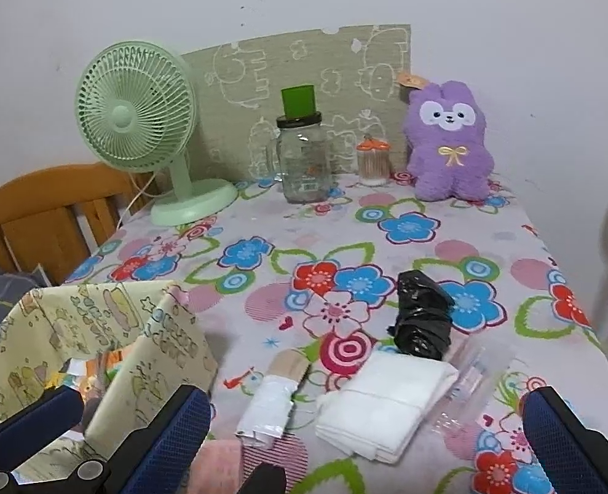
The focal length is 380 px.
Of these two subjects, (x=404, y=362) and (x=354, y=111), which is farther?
(x=354, y=111)

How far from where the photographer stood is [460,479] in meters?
0.197

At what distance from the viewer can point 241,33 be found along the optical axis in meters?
0.633

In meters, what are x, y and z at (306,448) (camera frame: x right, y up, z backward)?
(-0.002, -0.141, -0.242)

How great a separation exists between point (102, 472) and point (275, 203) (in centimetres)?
58.7

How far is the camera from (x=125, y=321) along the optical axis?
0.988 feet

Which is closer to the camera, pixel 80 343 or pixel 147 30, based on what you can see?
pixel 80 343

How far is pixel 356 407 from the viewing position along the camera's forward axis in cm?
22.6

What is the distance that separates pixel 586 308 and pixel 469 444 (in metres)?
0.812

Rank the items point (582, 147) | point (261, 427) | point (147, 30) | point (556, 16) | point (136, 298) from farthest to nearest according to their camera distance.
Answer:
point (147, 30)
point (582, 147)
point (556, 16)
point (136, 298)
point (261, 427)

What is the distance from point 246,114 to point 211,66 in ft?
0.414

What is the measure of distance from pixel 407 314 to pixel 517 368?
0.107 meters

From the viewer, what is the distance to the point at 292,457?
0.238m

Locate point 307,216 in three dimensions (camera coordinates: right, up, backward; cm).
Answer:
(0.4, 4.6, -57.4)

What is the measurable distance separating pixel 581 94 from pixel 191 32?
765mm

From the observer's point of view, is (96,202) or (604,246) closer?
(604,246)

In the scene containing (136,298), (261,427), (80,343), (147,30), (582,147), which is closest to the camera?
(261,427)

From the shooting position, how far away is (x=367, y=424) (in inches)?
8.38

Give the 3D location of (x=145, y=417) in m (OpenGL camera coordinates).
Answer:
(-0.104, -0.103, -0.207)

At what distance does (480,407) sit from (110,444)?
0.827 ft

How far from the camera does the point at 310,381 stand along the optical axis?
0.299 metres

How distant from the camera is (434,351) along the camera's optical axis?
0.880 ft

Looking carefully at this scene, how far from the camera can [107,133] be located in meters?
0.521
